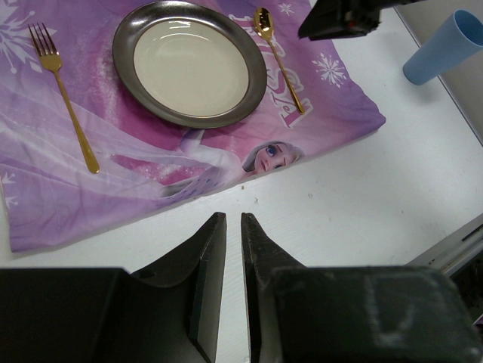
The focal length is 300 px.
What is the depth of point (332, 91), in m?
0.530
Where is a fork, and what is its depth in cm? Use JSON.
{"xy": [47, 53], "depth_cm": 37.8}
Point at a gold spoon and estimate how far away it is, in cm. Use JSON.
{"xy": [262, 19], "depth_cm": 52.0}
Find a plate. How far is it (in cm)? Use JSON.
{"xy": [186, 60], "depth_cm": 44.4}
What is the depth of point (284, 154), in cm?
43.5
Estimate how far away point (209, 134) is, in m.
0.413
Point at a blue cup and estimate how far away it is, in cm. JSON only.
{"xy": [456, 41], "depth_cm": 52.7}
